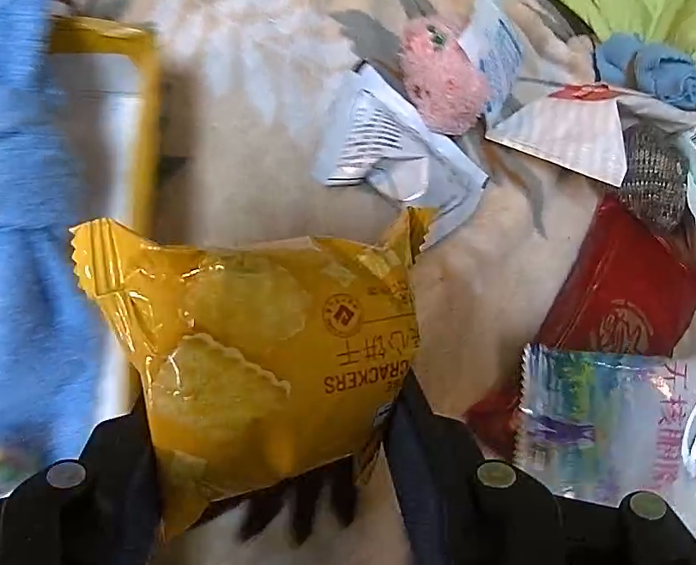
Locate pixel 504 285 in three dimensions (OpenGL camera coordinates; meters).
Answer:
(0.071, -0.002, -0.233)

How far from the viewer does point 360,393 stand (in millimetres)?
100

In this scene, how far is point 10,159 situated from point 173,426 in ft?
0.353

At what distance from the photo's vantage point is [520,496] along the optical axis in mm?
77

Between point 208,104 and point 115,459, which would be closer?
point 115,459

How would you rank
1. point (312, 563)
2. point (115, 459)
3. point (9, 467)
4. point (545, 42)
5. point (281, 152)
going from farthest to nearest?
point (545, 42) → point (281, 152) → point (312, 563) → point (9, 467) → point (115, 459)

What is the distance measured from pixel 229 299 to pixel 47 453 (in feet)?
0.344

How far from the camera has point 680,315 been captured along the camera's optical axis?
0.231 metres

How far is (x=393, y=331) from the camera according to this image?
103 mm

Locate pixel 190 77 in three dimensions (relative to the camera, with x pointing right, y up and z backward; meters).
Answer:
(-0.070, 0.092, -0.219)

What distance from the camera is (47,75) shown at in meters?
0.152

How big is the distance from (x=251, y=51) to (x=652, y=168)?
20.7cm

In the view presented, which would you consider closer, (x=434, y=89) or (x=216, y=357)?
(x=216, y=357)

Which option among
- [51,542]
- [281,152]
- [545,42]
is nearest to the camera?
[51,542]

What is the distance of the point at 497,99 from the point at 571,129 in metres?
0.042

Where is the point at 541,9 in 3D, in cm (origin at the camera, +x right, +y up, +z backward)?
(14.3, 18.8, -32.2)

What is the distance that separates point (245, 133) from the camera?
0.709ft

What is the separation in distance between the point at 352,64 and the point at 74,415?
194 millimetres

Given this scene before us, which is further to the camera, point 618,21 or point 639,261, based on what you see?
point 618,21

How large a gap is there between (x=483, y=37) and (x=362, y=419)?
0.193 m

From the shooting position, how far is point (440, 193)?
22.8cm

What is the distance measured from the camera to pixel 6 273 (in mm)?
140

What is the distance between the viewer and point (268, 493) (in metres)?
0.175
